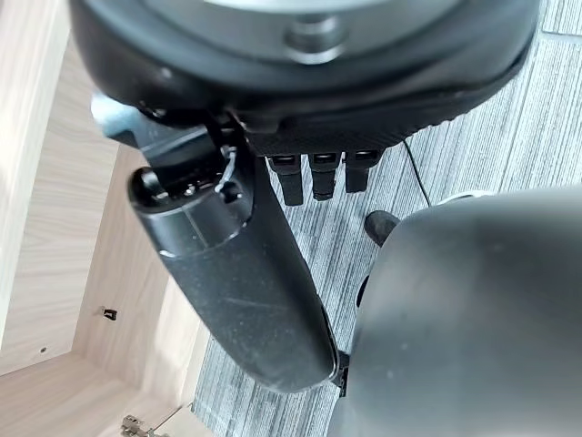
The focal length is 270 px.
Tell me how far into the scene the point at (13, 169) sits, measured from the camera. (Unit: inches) Approximately 9.3in.
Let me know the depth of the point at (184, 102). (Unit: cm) 4.5cm from the camera.
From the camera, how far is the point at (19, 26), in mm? Looks like 233mm.
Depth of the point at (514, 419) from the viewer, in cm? Depth: 4.1cm.
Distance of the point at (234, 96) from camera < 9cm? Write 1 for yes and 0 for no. 1
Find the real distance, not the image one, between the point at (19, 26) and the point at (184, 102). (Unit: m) I get 0.329m.
